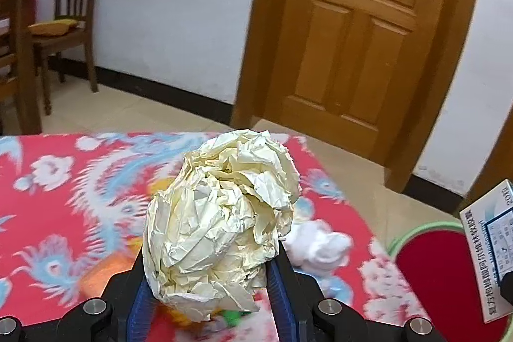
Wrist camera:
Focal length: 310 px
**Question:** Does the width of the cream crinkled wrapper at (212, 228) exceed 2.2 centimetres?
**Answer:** yes

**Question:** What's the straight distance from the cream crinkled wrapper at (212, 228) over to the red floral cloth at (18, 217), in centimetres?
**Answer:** ~29.6 centimetres

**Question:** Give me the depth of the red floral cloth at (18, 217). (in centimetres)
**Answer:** ~28.9 centimetres

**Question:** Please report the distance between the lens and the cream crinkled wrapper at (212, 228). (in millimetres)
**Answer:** ~93 millimetres

